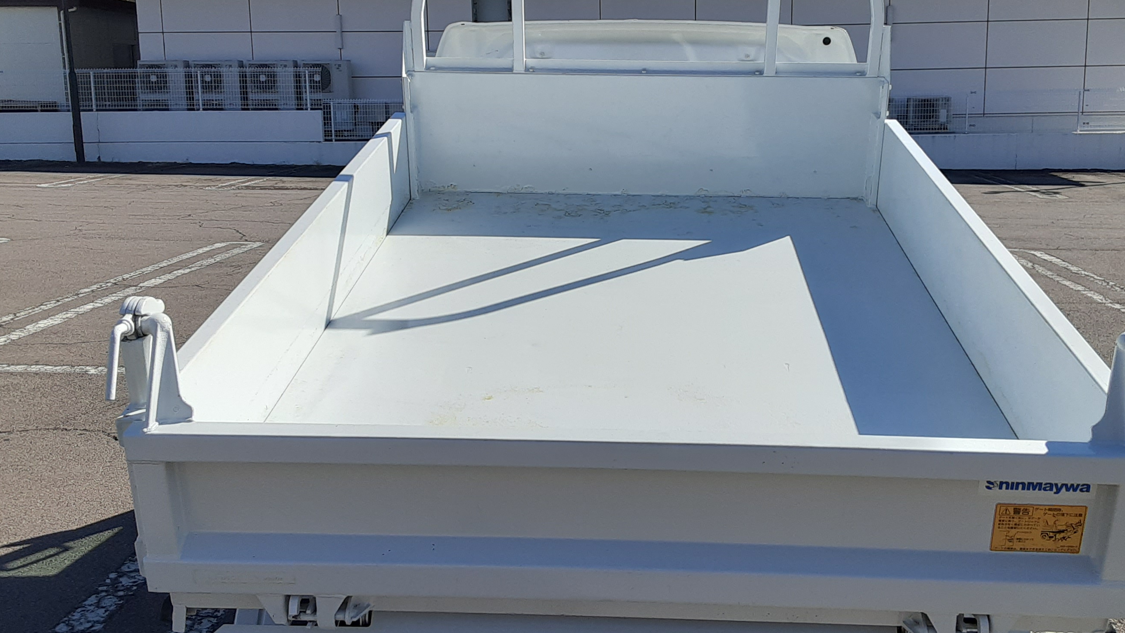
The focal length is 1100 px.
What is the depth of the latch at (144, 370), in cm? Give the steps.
Edges: (125, 299), (155, 426)
Real span ≈ 17.4 cm
Span in the image = sqrt((155 - 125)^2 + (426 - 299)^2) = 130 px
Distance from the camera = focal length * real span / span in the image = 1100 * 17.4 / 130 = 147.2 cm
